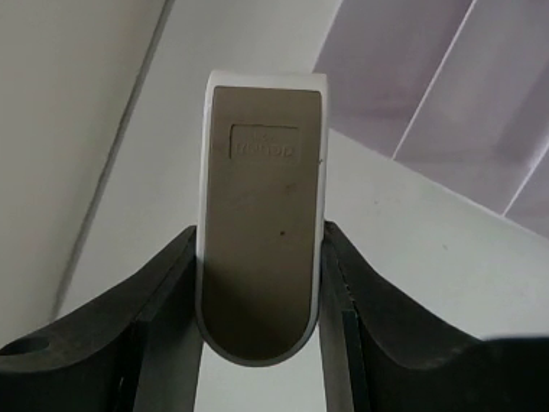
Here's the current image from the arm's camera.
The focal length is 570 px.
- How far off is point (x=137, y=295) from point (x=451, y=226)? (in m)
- 0.303 meters
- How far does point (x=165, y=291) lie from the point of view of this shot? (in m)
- 0.102 meters
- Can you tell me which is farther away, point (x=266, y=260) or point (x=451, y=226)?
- point (x=451, y=226)
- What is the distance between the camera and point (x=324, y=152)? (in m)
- 0.124 meters
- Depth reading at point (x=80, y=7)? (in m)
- 0.509 meters
